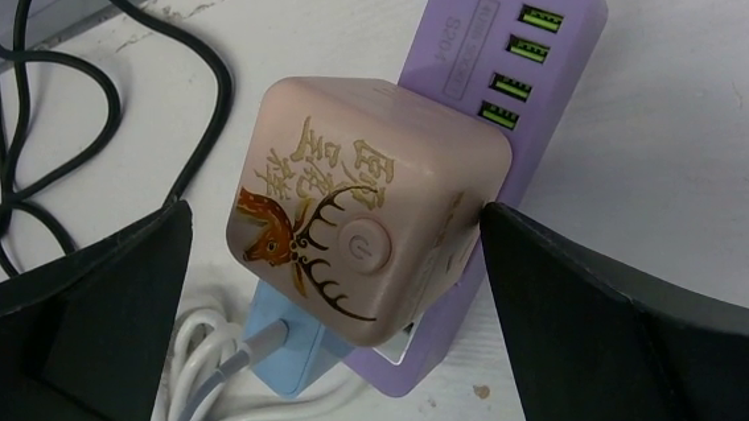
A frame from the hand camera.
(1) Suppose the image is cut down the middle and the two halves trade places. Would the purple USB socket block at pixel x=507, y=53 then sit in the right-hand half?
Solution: no
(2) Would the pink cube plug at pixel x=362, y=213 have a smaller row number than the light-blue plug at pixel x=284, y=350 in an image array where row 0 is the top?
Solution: yes
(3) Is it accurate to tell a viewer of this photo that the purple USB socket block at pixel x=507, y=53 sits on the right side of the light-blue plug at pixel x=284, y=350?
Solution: yes
